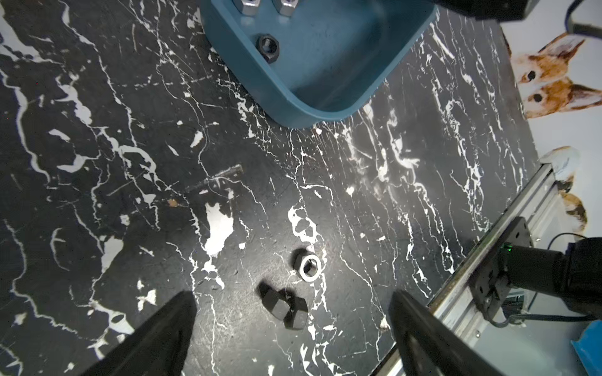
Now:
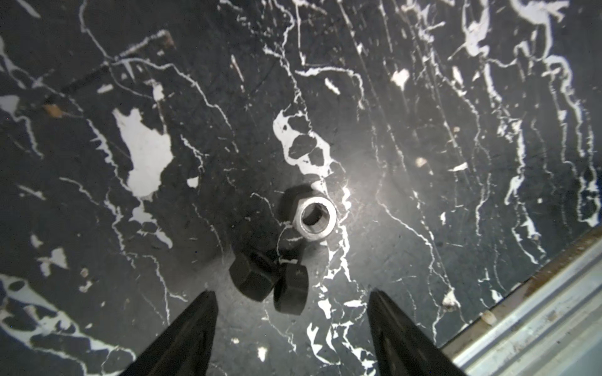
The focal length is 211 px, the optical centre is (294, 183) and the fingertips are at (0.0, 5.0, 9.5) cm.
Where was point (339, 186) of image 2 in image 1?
[321, 248]
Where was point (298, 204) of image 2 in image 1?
[301, 259]
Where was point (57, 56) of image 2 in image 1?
[182, 174]
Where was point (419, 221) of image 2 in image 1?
[363, 270]
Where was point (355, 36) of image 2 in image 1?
[328, 170]
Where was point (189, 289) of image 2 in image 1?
[230, 319]
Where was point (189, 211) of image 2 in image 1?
[237, 264]
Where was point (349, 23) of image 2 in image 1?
[326, 165]
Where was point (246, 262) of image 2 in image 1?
[275, 294]
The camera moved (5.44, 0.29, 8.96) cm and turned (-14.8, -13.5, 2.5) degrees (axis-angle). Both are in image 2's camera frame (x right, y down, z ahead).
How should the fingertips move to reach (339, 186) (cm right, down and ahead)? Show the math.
Same point in image 1: (321, 248)
Lens distortion: small
Without the rotation = (321, 248) rotated by (14.8, 13.5, -2.5) degrees = (374, 191)
Parallax in x = 374 − 339 = 35 px
Pixels from centre = 374 − 294 = 80 px
Depth = (focal length × move right − pixels from centre × move ahead) / parallax = (211 × 5.44 − 80 × 8.96) / 35 = (1147.84 − 716.8) / 35 = 431.04 / 35 = 12.3 cm
Right of the camera = (x − centre x) × depth / focal length = (339 − 294) × 12.3 / 211 = 2.6 cm
Down from the camera = (y − centre y) × depth / focal length = (186 − 183) × 12.3 / 211 = 0.2 cm
Offset = (right, down, depth) − fingertips = (2.6, 0.2, 12.3) − (0.0, 5.0, 9.5) = (2.6, -4.8, 2.8) cm
Is that point where the fingertips would close? no
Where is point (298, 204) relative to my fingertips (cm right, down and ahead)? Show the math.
Same point in image 1: (301, 259)
Lens distortion: small
Without the rotation = (301, 259) rotated by (14.8, 13.5, -2.5) degrees = (353, 201)
Parallax in x = 353 − 298 = 55 px
Pixels from centre = 353 − 294 = 59 px
Depth = (focal length × move right − pixels from centre × move ahead) / parallax = (211 × 5.44 − 59 × 8.96) / 55 = (1147.84 − 528.64) / 55 = 619.2 / 55 = 11.3 cm
Right of the camera = (x − centre x) × depth / focal length = (298 − 294) × 11.3 / 211 = 0.2 cm
Down from the camera = (y − centre y) × depth / focal length = (204 − 183) × 11.3 / 211 = 1.1 cm
Offset = (right, down, depth) − fingertips = (0.2, 1.1, 11.3) − (0.0, 5.0, 9.5) = (0.2, -3.9, 1.8) cm
Is that point where the fingertips would close? no
